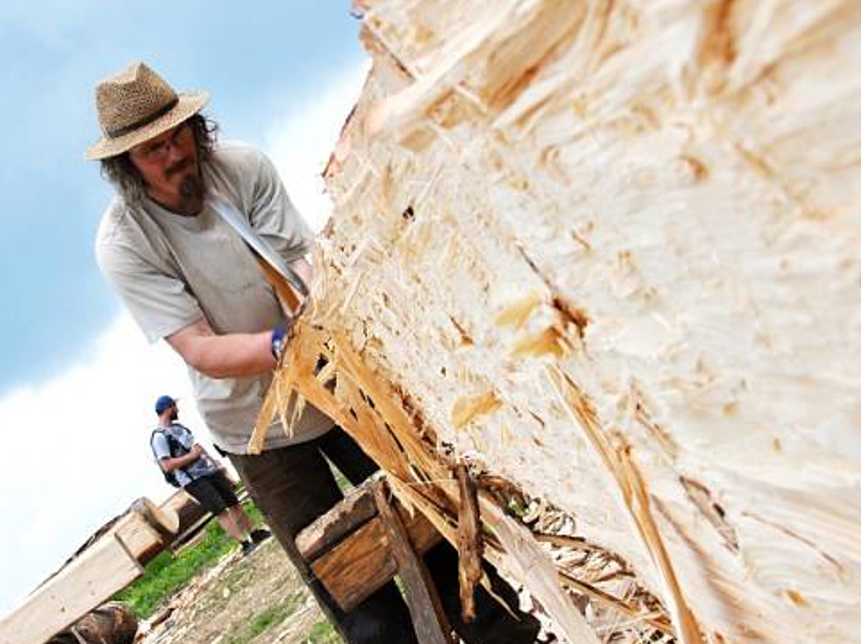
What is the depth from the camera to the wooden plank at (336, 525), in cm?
210.9
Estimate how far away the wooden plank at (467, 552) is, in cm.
200.8
